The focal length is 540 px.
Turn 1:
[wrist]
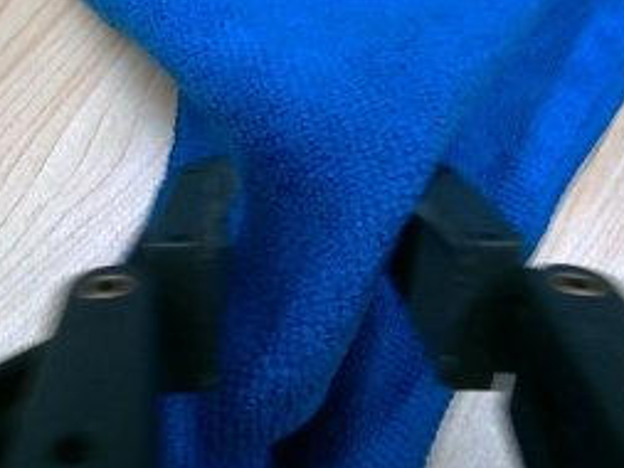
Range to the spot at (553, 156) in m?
0.136 m.
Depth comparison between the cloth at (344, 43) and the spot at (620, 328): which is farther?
The cloth at (344, 43).
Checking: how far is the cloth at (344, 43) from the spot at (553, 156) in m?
0.064 m.
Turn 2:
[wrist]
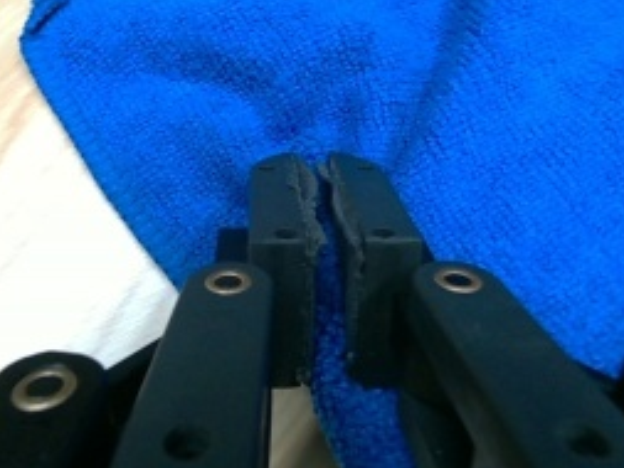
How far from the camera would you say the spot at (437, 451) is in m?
0.074 m.
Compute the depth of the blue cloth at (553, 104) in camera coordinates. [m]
0.111 m.
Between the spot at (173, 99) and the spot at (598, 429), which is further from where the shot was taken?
The spot at (173, 99).
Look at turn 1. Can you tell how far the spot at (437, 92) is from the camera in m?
0.100 m.
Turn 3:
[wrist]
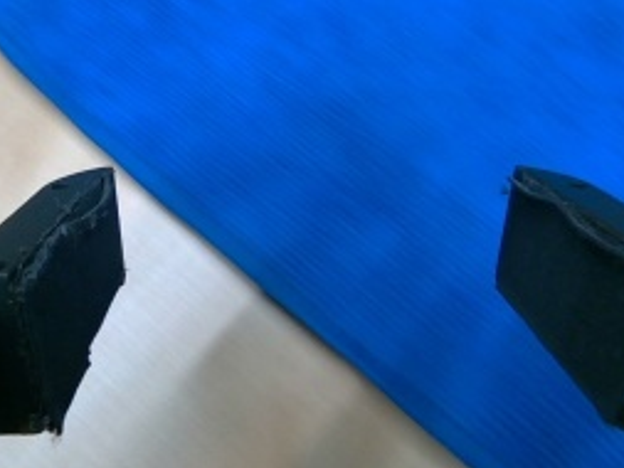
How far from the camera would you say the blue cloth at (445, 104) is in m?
0.148 m.
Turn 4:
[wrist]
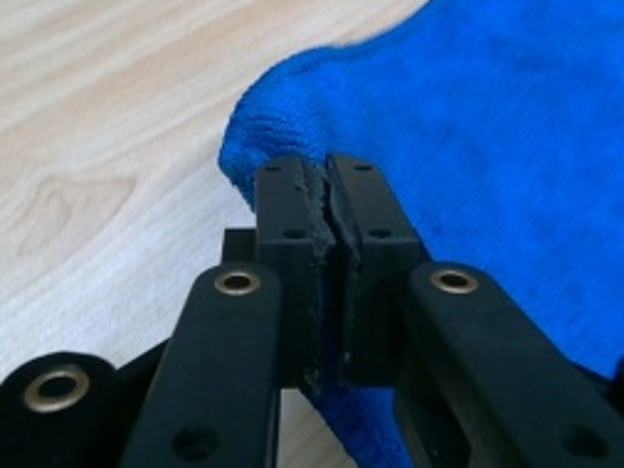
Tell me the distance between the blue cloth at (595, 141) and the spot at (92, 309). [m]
0.159 m.
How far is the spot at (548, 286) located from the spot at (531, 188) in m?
0.031 m.
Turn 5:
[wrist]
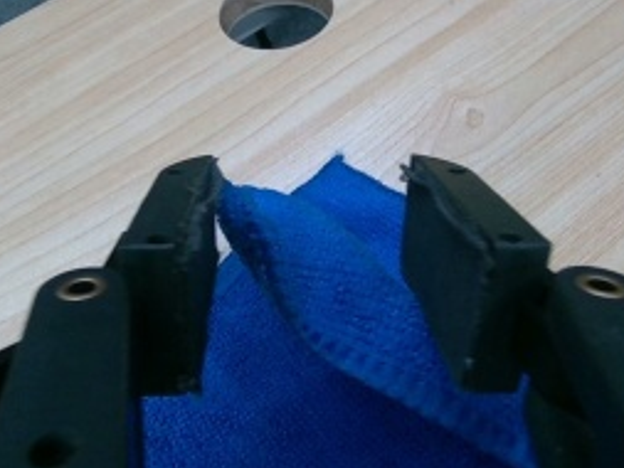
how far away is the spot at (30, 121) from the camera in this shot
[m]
0.207 m.
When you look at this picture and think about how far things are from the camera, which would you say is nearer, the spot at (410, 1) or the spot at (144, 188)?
The spot at (144, 188).
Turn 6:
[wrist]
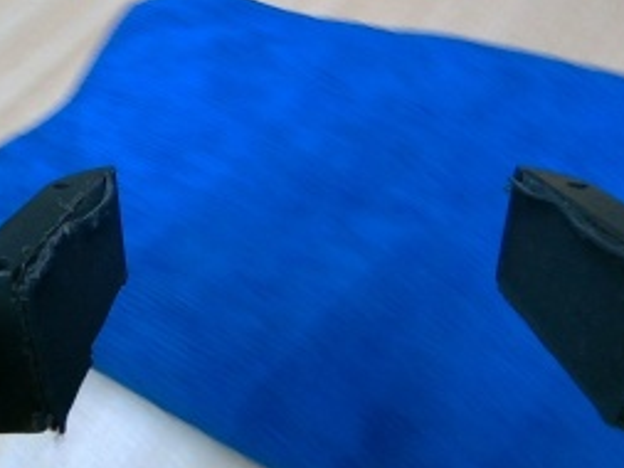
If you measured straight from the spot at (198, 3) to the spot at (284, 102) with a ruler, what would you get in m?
0.072 m.
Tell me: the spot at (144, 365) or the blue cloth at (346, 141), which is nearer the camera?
The spot at (144, 365).
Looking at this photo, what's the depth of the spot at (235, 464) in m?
0.146 m.
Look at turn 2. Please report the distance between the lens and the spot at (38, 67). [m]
0.115 m.
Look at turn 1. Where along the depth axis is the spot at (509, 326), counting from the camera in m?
0.078 m.
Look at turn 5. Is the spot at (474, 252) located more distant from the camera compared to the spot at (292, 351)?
No.
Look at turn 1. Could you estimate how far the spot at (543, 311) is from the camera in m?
0.069 m.
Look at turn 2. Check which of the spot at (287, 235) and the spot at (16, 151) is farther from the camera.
The spot at (16, 151).
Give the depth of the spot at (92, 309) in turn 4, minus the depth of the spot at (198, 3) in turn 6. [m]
-0.092 m.
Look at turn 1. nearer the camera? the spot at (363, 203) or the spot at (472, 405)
The spot at (363, 203).
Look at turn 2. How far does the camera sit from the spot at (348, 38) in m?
0.116 m.
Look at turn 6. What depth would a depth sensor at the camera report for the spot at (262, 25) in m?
0.221 m.
